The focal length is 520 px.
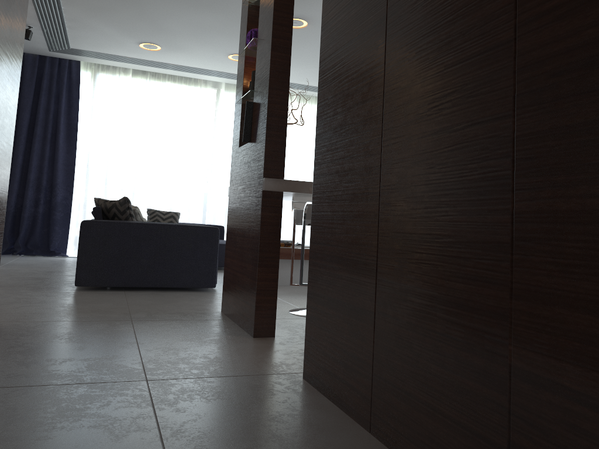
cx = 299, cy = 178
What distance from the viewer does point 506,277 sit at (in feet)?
3.12

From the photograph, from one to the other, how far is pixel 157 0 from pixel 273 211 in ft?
10.3

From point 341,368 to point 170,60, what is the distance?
18.7 ft

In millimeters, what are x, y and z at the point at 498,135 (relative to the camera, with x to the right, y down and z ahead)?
(386, -83, 1005)

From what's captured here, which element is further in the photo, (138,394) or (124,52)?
(124,52)

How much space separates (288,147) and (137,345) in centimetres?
578

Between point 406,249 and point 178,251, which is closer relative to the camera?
point 406,249

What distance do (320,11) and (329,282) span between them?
145 inches

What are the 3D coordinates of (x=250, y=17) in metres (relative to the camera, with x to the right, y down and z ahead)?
(-0.30, -0.98, 3.13)

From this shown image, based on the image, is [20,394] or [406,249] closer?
[406,249]

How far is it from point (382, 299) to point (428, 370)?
0.25 metres

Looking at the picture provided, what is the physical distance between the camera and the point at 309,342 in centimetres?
180

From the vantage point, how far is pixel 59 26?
18.5 ft

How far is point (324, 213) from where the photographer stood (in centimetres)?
177

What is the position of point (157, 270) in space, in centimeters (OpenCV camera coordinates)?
(-105, 69, 384)

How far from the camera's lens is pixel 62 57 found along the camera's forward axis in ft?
21.9

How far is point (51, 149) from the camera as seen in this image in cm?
668

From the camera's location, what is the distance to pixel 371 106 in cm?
151

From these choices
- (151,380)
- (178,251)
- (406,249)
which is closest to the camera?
(406,249)

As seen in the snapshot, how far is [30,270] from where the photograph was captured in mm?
4789

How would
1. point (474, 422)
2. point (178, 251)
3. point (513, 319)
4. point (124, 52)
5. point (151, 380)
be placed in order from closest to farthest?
point (513, 319) < point (474, 422) < point (151, 380) < point (178, 251) < point (124, 52)

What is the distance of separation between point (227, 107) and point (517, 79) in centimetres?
675

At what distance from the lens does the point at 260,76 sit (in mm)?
2717
